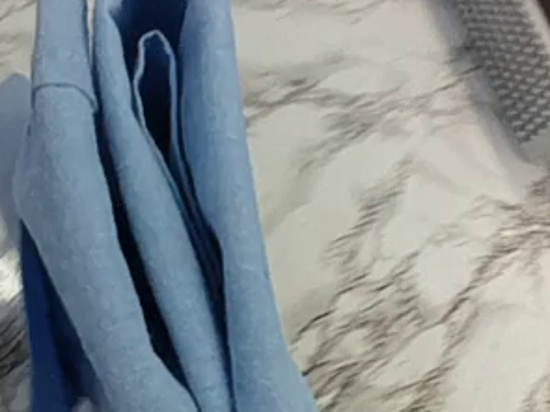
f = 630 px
* **measured depth of the point at <491, 125>:** 54.2 cm
* **spatial distance the point at <491, 125> to the point at <496, 168>:** 4.5 cm
* **the point at <263, 41> distance from viewpoint:** 46.6 cm
* **distance camera to the point at <440, 207>:** 47.6 cm
* **est. distance the point at <263, 41> to the point at <536, 6>:** 22.1 cm
* **greater camera distance (the point at <334, 209>, the point at <496, 168>):** the point at <496, 168>
* **measured distance the point at <302, 21> to the point at <440, 207>:** 18.3 cm
